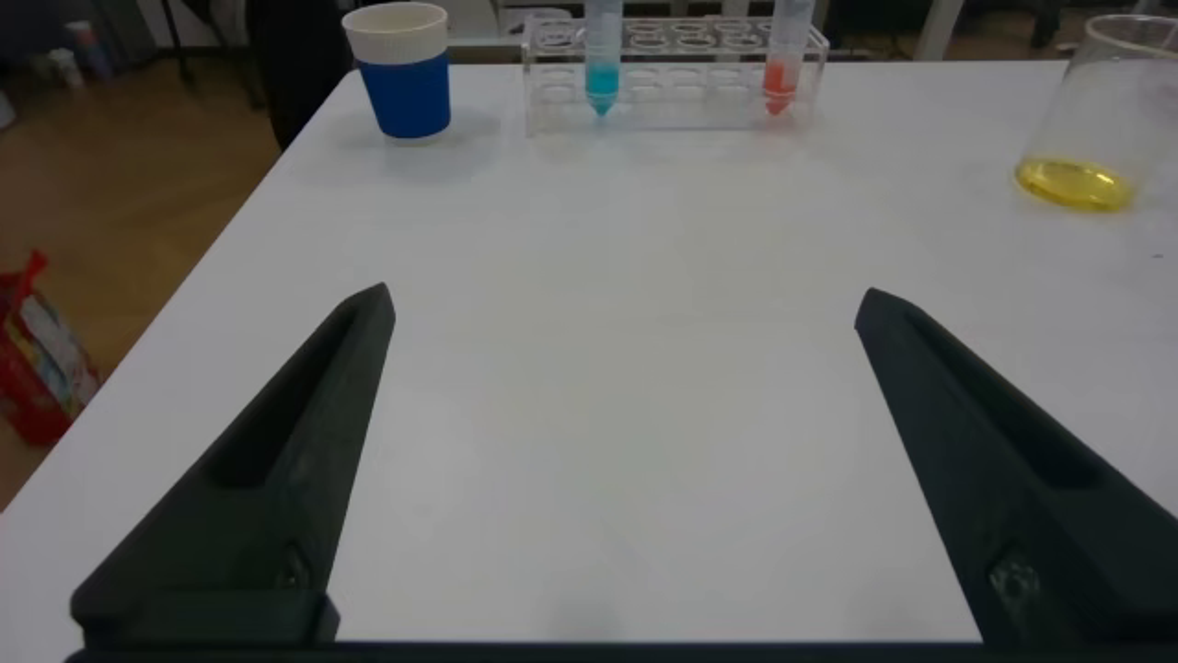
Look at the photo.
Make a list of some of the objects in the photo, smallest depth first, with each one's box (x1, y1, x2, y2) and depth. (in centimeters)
1. clear beaker: [1016, 15, 1178, 212], 36.8 cm
2. blue and white cup: [342, 2, 451, 140], 42.4 cm
3. plastic centrifuge tube: [583, 0, 624, 116], 45.0 cm
4. plastic centrifuge tube: [764, 0, 815, 116], 45.4 cm
5. clear test tube rack: [523, 17, 828, 136], 53.4 cm

